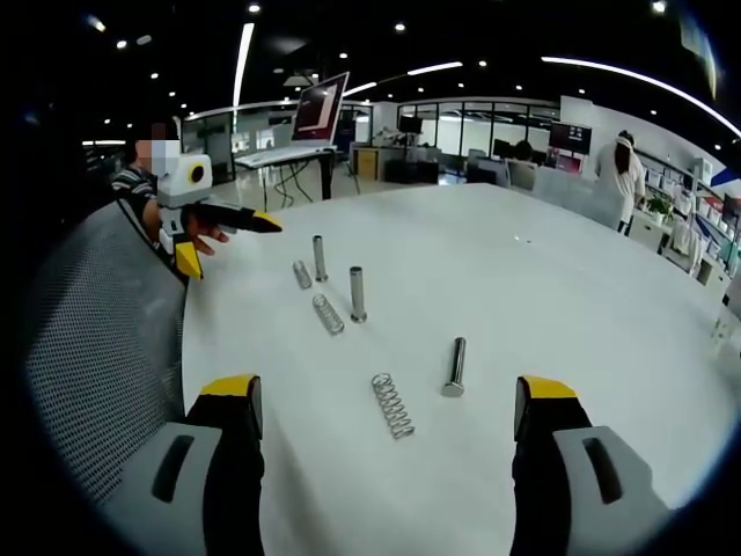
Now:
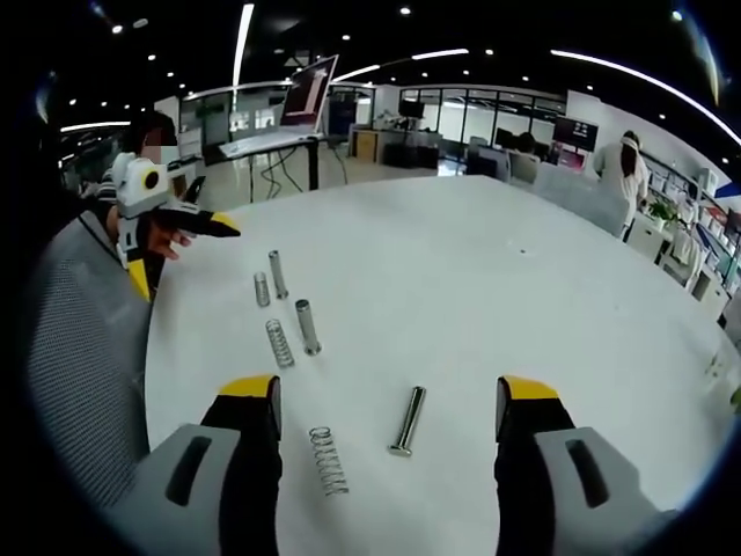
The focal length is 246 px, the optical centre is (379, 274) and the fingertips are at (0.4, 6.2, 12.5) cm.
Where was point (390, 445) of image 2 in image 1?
[444, 384]
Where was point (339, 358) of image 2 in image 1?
[383, 325]
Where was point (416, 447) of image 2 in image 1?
[465, 386]
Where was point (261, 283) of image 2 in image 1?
[300, 270]
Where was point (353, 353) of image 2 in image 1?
[396, 319]
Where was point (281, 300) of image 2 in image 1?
[322, 282]
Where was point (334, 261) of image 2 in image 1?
[363, 252]
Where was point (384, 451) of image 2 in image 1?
[437, 393]
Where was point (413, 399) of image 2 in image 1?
[457, 347]
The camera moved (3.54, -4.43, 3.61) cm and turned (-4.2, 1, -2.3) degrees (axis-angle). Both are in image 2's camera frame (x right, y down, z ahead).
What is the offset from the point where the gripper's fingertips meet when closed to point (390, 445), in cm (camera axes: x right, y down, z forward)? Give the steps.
Same point in image 1: (444, 384)
Lens distortion: too large to triangulate
Depth by eye ≈ 14.4 cm
Right of the camera ≈ 0.8 cm
Down from the camera ≈ 12.2 cm
Offset = (right, down, depth) − fingertips = (0.8, 12.2, 14.4) − (0.4, 6.2, 12.5) = (0.4, 6.0, 1.9) cm
Is that point where the fingertips would close? no
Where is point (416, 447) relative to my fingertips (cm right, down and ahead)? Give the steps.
Same point in image 1: (465, 386)
Lens distortion: too large to triangulate
Depth by eye ≈ 14.3 cm
Right of the camera ≈ 2.6 cm
Down from the camera ≈ 12.5 cm
Offset = (right, down, depth) − fingertips = (2.6, 12.5, 14.3) − (0.4, 6.2, 12.5) = (2.2, 6.3, 1.8) cm
Is that point where the fingertips would close? no
